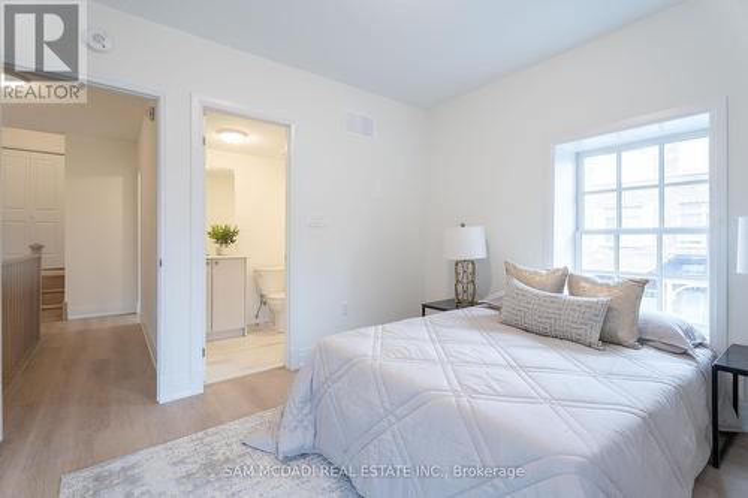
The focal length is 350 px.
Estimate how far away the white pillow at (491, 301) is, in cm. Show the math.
Edge pixels: (479, 302), (502, 302)
Physical span ≈ 18.8 cm
Apparent span = 502 − 479 = 23 px
Depth = focal length × physical span ÷ apparent span = 350 × 18.8 ÷ 23 = 286.1 cm
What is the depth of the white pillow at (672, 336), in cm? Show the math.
Edge pixels: (639, 324), (705, 342)
Physical span ≈ 38.6 cm
Apparent span = √((705 − 639)² + (342 − 324)²) = 68 px
Depth = focal length × physical span ÷ apparent span = 350 × 38.6 ÷ 68 = 198.7 cm
